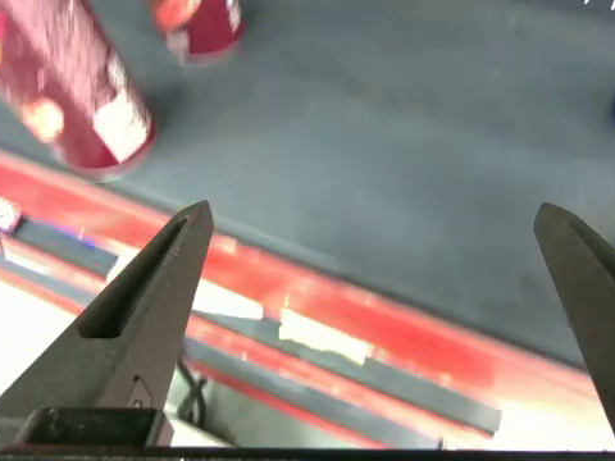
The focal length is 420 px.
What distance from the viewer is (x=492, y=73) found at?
30.2 centimetres

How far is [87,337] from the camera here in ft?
0.26

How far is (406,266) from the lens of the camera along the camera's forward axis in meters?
0.23

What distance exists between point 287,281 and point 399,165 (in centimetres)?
10.2

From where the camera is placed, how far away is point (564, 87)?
29.2 cm

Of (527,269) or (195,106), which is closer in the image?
(527,269)

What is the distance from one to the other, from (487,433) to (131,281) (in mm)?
620

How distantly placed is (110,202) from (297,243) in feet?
0.39

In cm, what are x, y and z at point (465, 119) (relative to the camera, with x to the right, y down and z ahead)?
(10.9, -7.6, 28.1)

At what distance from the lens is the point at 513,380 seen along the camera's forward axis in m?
0.22

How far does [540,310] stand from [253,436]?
92.2 centimetres

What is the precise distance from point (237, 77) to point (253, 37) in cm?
4.6

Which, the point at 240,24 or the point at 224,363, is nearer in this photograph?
the point at 240,24

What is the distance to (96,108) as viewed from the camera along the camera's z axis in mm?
237

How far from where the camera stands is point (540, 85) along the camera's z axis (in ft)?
0.97

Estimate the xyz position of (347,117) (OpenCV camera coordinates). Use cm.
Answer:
(2.9, -7.8, 28.9)

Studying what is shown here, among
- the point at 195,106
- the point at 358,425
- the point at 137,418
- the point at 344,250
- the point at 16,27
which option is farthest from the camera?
the point at 358,425

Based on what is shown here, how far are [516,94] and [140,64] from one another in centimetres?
28.1

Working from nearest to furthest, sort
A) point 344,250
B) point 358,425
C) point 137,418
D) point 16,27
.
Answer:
point 137,418 → point 16,27 → point 344,250 → point 358,425

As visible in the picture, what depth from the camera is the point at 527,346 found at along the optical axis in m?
0.21

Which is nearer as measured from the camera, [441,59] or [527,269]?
[527,269]

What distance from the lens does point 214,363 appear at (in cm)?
102.4

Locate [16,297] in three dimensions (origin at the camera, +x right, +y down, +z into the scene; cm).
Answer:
(-77.4, 18.0, 118.3)
